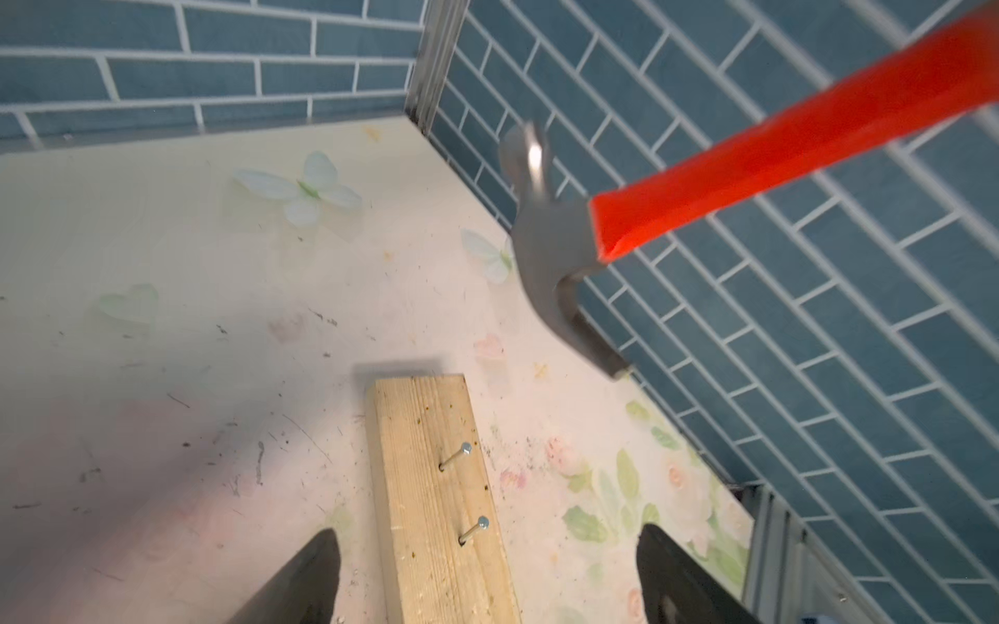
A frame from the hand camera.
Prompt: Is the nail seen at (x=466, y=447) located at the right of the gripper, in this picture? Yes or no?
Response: no

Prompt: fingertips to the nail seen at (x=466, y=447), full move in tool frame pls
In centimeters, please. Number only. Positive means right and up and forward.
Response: -1.7, -10.9, 14.4

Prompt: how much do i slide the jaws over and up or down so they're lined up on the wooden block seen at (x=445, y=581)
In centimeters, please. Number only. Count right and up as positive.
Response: -2.9, -15.7

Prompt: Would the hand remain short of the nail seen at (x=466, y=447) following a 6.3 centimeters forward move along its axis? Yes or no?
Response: yes

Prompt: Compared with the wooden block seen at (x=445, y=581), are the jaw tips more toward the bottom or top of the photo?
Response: top

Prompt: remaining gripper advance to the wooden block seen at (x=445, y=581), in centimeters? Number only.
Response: 7.8

